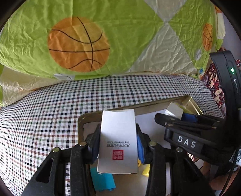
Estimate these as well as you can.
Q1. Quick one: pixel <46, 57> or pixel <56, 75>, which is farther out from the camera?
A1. Pixel <56, 75>

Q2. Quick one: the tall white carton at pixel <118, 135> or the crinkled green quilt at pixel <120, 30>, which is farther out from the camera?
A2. The crinkled green quilt

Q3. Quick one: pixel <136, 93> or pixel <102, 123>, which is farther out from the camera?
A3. Pixel <136, 93>

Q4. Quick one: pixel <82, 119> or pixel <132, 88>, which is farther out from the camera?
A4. Pixel <132, 88>

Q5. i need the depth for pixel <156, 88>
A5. Around 282 millimeters

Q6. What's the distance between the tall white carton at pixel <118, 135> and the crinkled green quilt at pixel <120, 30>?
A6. Around 222 millimeters

